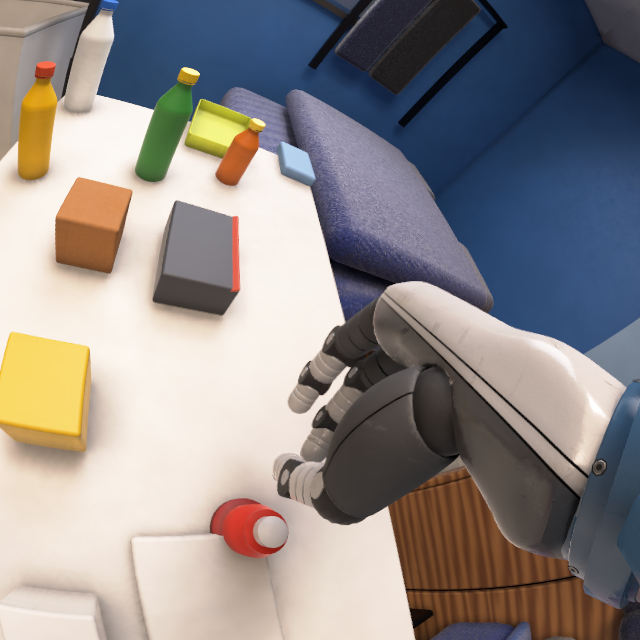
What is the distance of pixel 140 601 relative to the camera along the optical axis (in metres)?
0.18

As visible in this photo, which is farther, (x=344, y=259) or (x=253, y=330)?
(x=344, y=259)

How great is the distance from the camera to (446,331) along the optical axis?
107mm

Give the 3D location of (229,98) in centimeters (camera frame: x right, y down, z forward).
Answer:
(-46.8, -114.5, 137.9)

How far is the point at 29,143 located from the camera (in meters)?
0.28

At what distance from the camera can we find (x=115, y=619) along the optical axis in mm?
166

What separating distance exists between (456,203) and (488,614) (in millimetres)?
2698

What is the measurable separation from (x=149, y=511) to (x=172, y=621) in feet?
0.38

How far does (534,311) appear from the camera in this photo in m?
1.81

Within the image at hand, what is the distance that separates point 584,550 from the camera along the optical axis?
1.71 inches

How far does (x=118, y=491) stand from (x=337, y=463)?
26.3 centimetres

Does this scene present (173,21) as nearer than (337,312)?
No

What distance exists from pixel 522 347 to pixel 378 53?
204.9cm

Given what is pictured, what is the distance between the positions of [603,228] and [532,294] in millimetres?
672

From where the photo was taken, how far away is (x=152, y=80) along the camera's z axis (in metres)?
1.41

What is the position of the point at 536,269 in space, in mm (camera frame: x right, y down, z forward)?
(1438, -335, 1830)

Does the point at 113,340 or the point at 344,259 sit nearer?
the point at 113,340

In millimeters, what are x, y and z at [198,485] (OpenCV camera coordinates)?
(-127, 173, 296)

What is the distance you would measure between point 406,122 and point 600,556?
2.40 m

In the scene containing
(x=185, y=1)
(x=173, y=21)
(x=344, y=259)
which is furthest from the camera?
(x=173, y=21)

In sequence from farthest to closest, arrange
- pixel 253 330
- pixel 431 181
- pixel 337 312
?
pixel 431 181
pixel 337 312
pixel 253 330

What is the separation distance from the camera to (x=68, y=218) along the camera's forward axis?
0.27 meters

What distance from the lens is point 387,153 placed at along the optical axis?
1648 mm
